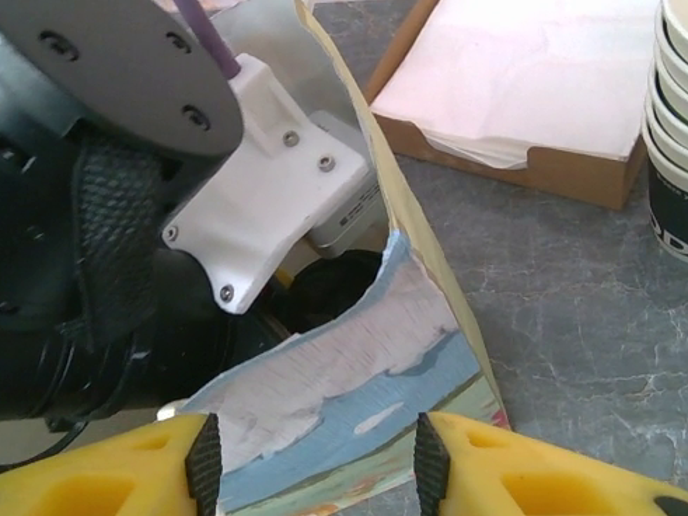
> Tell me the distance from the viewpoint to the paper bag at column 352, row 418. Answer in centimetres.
19.7 cm
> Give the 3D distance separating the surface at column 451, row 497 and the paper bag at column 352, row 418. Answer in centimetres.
12.6 cm
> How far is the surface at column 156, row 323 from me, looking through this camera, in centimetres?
16.4 cm
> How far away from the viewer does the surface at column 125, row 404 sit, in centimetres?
16.8 cm
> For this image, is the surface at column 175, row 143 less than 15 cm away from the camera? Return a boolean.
true
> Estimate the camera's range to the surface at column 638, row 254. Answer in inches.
14.6 in
